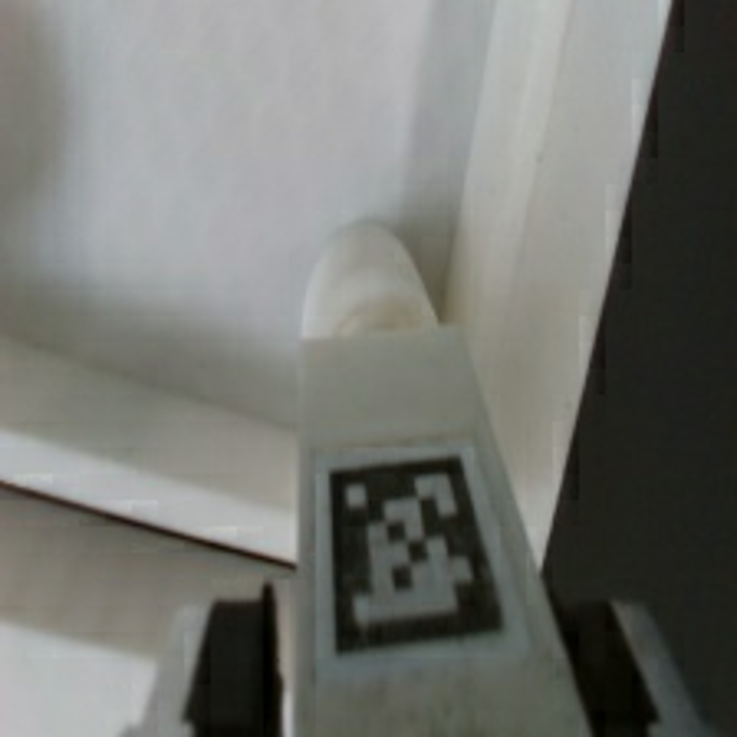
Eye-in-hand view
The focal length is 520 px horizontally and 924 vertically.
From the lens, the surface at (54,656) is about 5 inches away.
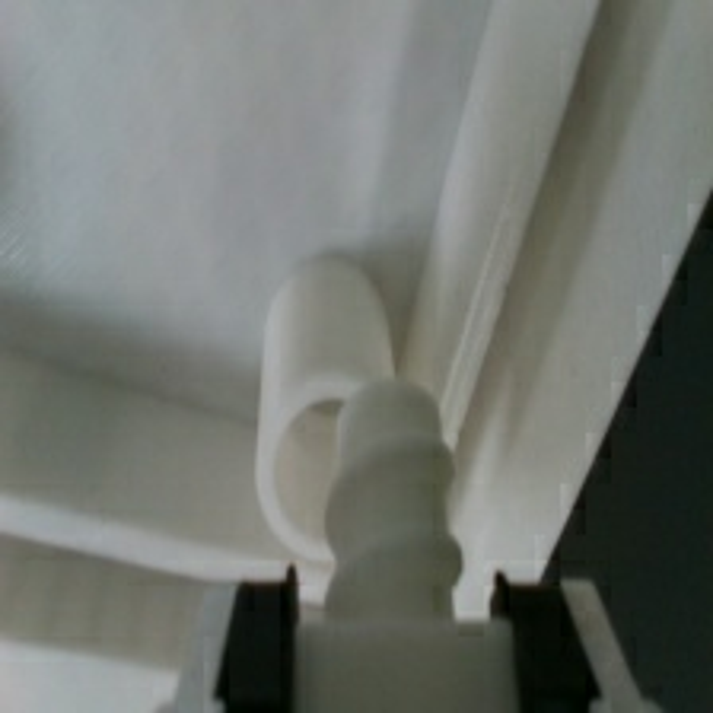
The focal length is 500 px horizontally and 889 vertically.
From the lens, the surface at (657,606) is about 8 inches away.
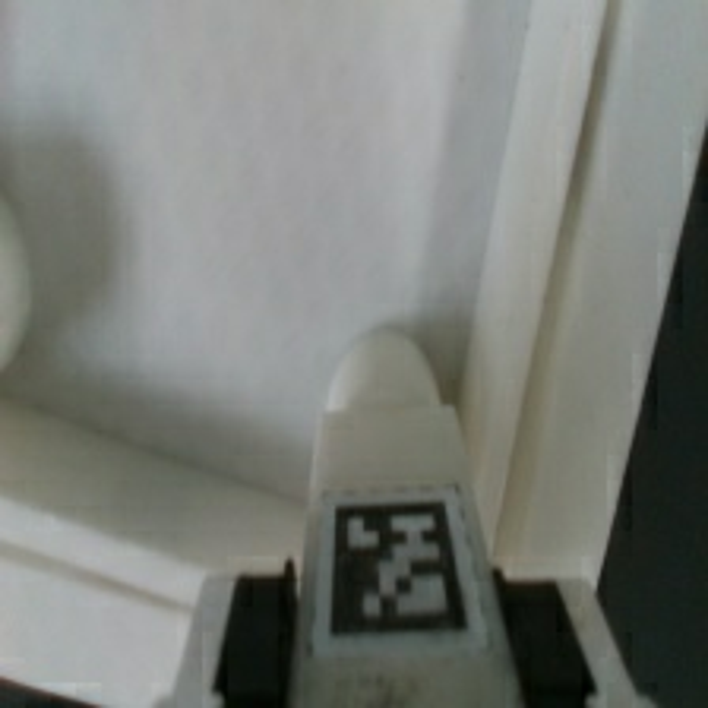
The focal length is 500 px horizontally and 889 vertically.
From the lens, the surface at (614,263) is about 4 inches away.
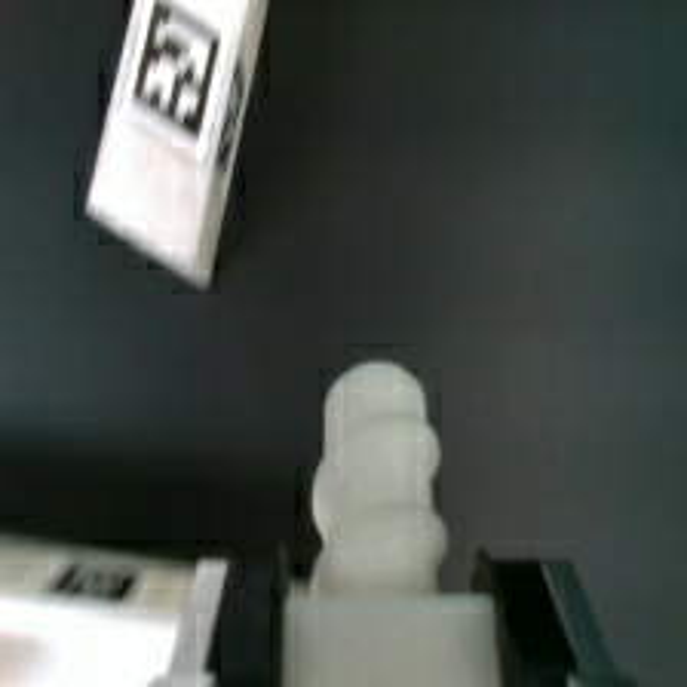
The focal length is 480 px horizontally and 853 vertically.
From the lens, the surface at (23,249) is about 6 inches away.
